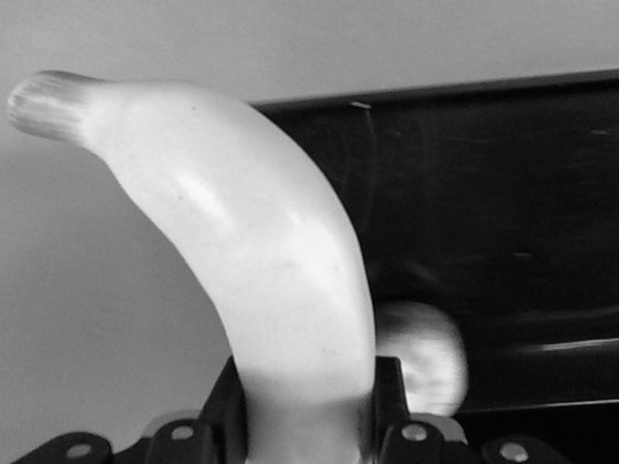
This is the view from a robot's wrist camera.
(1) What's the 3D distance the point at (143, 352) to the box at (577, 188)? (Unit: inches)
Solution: Estimated: 12.2 inches.
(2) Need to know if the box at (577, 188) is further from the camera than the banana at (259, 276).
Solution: yes
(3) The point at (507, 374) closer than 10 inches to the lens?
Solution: no
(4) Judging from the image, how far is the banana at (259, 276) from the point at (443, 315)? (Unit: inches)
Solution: Around 9.6 inches, point to point.
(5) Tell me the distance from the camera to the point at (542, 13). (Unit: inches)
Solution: Somewhere near 12.4 inches.
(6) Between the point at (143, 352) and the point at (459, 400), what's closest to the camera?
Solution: I'd say the point at (459, 400).
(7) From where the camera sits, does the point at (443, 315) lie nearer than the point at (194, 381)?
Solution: yes
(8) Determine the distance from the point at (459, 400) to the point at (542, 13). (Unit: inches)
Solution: Around 9.1 inches.
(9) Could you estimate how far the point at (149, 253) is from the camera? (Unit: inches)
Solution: It's about 15.3 inches away.
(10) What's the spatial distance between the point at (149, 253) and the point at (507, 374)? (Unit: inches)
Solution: The distance is about 10.0 inches.
